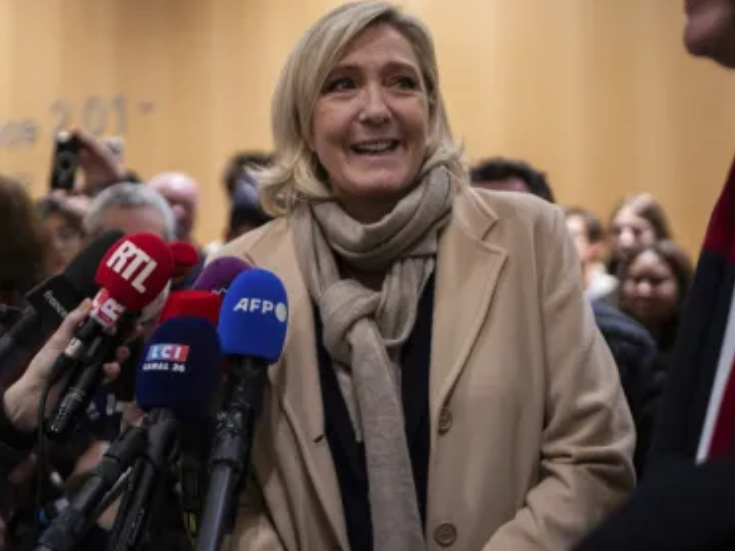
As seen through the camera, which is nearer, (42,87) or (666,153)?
(666,153)

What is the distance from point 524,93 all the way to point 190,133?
1.65 m

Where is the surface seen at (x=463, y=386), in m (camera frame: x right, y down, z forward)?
(0.13, 0.15, 1.78)

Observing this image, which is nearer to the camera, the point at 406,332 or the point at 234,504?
the point at 234,504

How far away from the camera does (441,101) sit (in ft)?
6.85

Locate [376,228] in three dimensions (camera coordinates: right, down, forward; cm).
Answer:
(1, -7, 187)

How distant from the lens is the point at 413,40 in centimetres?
202

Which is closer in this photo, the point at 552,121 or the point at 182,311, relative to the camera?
the point at 182,311

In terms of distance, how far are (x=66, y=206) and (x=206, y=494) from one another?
2699 millimetres

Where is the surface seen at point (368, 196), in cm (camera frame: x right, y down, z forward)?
(0, -12, 196)

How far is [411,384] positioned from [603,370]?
26 cm

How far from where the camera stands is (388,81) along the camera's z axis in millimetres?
1993

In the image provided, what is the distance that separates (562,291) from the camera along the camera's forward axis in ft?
6.00

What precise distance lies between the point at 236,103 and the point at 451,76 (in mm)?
1102

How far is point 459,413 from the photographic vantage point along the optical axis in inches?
69.7

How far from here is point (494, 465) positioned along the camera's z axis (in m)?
1.75

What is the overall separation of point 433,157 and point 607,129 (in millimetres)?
3125

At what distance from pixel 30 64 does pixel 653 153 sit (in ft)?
10.3

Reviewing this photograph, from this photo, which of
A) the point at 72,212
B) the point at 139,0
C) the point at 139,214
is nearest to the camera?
the point at 139,214

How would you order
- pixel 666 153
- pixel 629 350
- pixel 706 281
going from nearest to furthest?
pixel 706 281
pixel 629 350
pixel 666 153

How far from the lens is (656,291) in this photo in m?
3.57

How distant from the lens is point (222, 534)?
4.31 ft

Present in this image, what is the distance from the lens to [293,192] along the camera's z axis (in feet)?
6.69
